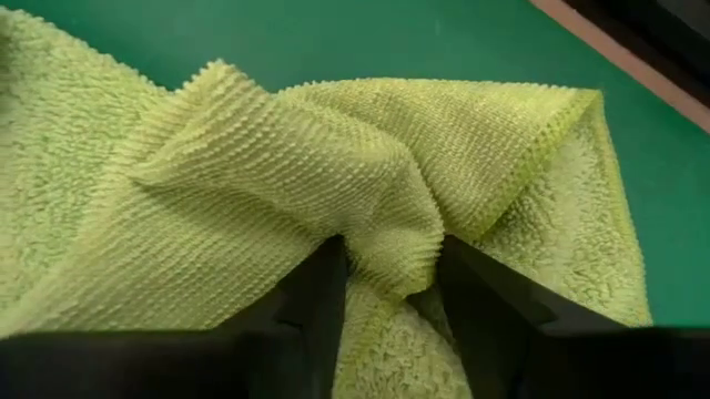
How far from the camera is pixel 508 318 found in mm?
68

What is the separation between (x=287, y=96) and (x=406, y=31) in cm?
4.6

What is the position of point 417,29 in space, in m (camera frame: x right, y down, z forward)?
(0.020, -0.053, 0.111)

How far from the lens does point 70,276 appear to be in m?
0.083

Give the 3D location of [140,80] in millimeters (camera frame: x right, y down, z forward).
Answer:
(-58, -33, 97)

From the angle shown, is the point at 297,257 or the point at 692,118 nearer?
the point at 297,257

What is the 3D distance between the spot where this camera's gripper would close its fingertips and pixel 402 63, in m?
0.062

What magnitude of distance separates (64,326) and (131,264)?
20 mm

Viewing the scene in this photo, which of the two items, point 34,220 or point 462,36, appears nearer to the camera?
point 34,220

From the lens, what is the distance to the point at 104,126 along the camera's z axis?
94 millimetres

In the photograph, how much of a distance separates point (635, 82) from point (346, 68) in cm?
9.2

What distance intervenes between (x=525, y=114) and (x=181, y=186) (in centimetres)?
8.4

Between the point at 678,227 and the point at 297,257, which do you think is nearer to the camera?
the point at 297,257

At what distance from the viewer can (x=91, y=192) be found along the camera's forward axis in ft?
0.303

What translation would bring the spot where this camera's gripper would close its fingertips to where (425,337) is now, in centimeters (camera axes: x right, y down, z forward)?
(1.0, 2.0, -0.9)

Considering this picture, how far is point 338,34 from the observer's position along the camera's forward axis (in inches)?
4.39

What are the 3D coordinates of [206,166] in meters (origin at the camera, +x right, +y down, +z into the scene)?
(-0.033, -0.007, 0.080)

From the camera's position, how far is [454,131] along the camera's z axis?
3.61 inches

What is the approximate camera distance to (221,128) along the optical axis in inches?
3.03

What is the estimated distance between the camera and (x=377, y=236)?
0.313 ft

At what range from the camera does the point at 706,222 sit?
12.0 cm

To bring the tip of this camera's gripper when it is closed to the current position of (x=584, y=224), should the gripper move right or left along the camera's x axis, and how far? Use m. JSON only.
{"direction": "right", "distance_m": 0.053}

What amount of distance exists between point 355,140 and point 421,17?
53 millimetres

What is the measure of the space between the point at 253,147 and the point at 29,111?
0.207ft

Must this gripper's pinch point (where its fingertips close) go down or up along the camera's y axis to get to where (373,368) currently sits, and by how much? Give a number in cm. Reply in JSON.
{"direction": "down", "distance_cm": 2.8}
